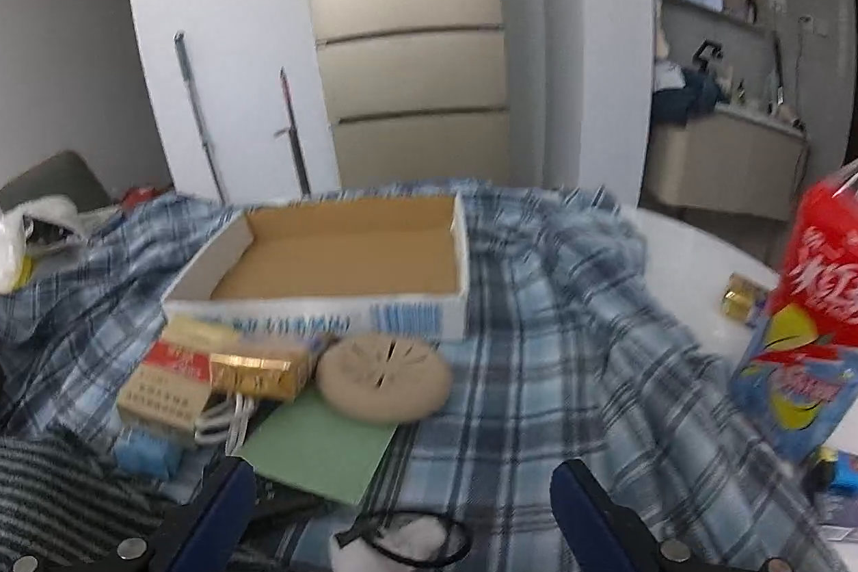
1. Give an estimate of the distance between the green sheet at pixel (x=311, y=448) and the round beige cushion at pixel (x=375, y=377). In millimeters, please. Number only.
56
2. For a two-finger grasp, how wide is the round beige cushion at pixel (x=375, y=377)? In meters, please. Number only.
0.077
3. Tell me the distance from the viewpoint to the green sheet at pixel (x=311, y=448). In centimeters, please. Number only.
20.9
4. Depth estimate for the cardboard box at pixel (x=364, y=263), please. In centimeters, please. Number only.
38.8
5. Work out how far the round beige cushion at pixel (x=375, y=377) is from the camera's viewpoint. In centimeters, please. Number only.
24.0
